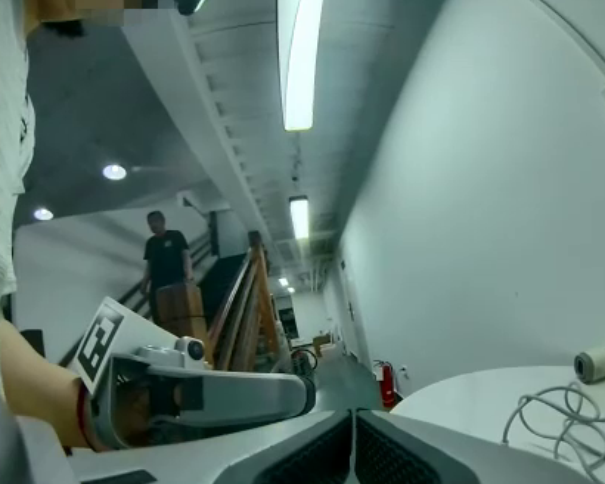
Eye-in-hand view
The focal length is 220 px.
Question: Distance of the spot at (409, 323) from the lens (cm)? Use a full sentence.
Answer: The camera's distance to the spot at (409, 323) comes out to 138 centimetres.

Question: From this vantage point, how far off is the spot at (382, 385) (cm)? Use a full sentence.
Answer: In camera coordinates, the spot at (382, 385) has a depth of 167 centimetres.

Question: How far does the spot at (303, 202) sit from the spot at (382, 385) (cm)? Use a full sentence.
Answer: The distance separating the spot at (382, 385) and the spot at (303, 202) is roughly 208 centimetres.

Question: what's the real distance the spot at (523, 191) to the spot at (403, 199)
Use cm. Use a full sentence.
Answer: A string stretched from the spot at (523, 191) to the spot at (403, 199) would measure 85 centimetres.

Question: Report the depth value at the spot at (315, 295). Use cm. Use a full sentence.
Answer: The spot at (315, 295) sits 440 centimetres from the camera.

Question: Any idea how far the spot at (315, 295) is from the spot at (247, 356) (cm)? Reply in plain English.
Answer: Straight-line distance, the spot at (315, 295) to the spot at (247, 356): 272 centimetres.

